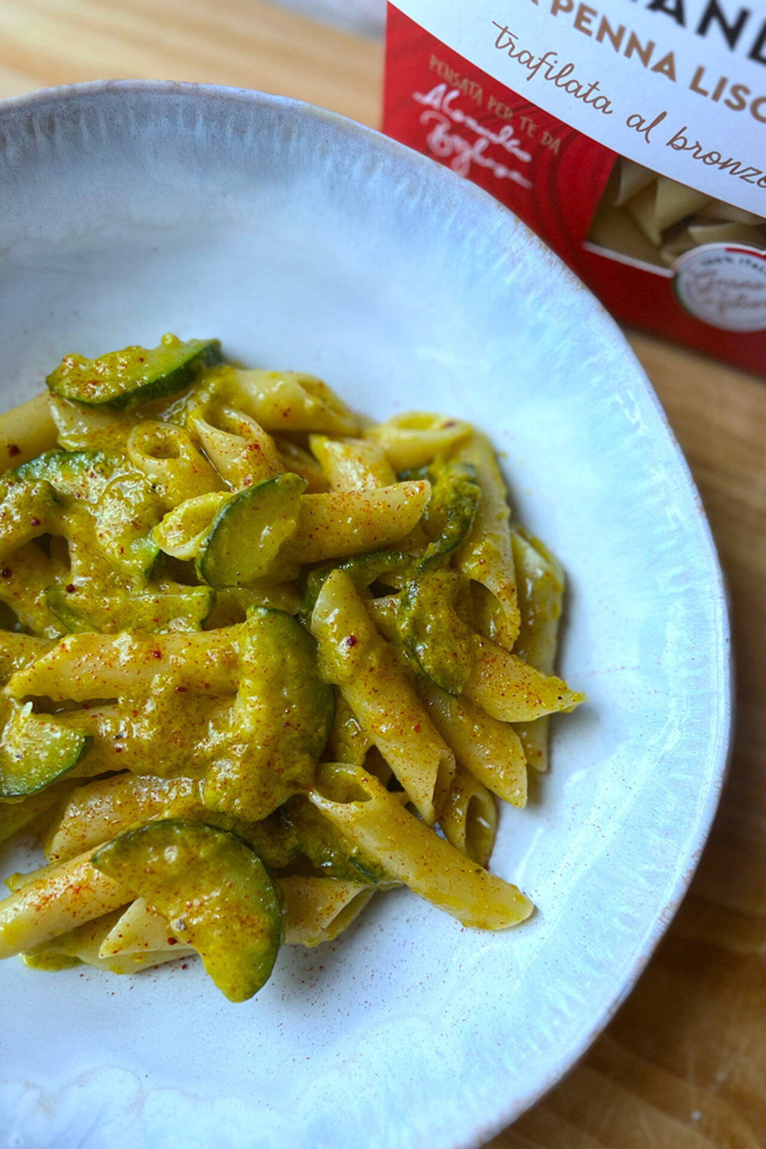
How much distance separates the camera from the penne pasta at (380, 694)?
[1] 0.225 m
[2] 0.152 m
[1] 0.225 m
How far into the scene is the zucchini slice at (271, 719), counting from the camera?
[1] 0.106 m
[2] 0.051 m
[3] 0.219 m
[3] 0.219 m
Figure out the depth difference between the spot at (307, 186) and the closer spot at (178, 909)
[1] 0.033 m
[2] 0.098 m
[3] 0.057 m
[1] 0.033 m
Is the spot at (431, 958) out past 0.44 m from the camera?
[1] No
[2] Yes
[1] No
